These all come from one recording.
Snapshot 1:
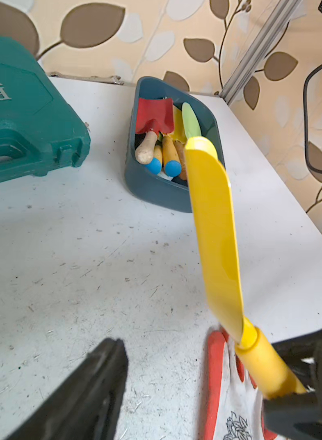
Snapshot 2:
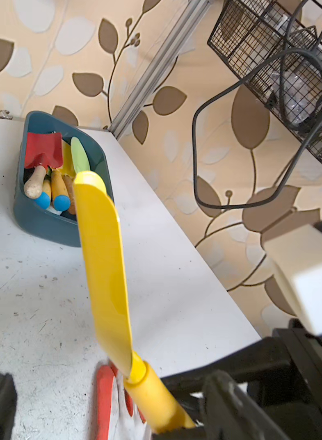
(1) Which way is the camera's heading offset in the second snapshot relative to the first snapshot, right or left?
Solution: Right
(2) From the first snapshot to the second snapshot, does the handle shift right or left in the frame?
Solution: Left
